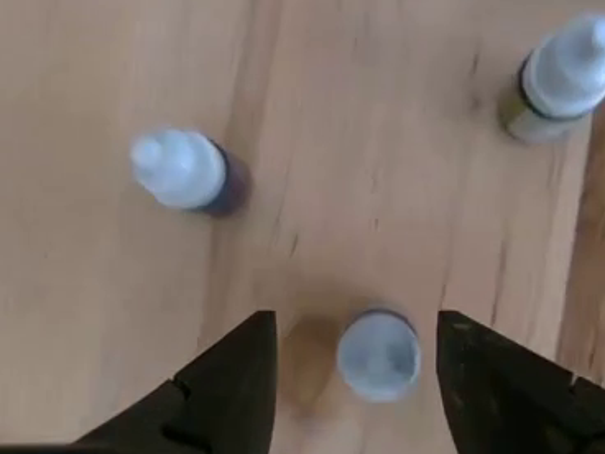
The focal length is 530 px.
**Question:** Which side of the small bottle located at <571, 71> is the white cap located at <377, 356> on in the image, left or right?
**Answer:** Left

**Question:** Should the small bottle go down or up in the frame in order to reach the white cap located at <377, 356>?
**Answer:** Down

